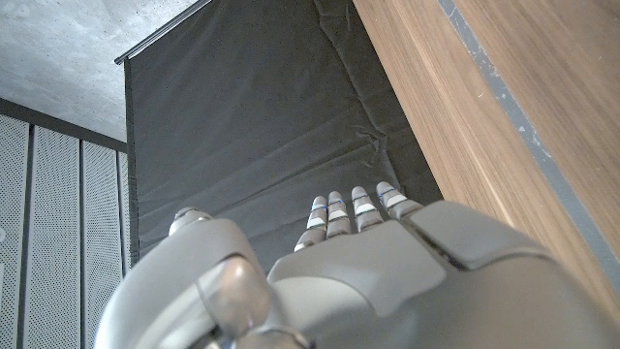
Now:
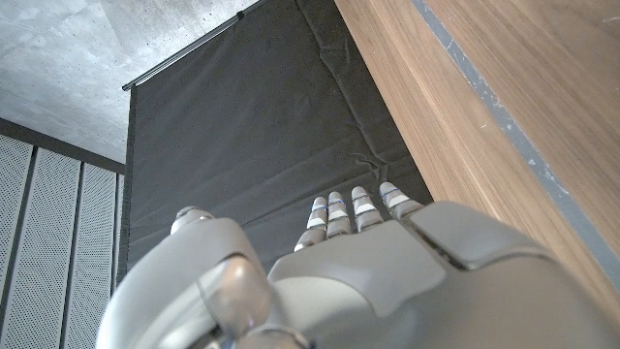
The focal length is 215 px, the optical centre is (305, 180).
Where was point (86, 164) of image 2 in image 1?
[85, 142]
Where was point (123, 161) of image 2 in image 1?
[122, 138]
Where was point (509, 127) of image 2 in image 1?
[503, 96]
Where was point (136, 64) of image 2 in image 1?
[126, 35]
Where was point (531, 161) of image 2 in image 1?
[521, 128]
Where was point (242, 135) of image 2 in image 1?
[242, 109]
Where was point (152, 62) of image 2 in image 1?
[143, 32]
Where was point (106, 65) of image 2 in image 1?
[95, 36]
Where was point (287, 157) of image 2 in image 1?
[288, 131]
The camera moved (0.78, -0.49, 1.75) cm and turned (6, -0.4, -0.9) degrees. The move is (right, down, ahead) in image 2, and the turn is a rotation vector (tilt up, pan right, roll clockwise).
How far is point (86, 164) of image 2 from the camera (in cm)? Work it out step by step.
Same point in image 1: (85, 142)
Lens distortion: small
Corrected for the turn = (85, 142) rotated by (-6, 0.4, 0.9) degrees = (91, 162)
Disparity in x = 91 − 86 = 5 px, too small to triangulate
Estimated depth ≈ 125.2 cm
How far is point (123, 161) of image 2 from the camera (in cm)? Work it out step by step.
Same point in image 1: (122, 138)
Lens distortion: small
Corrected for the turn = (122, 138) rotated by (-6, 0.4, 0.9) degrees = (128, 158)
Disparity in x = 128 − 123 = 5 px, too small to triangulate
Estimated depth ≈ 144.0 cm
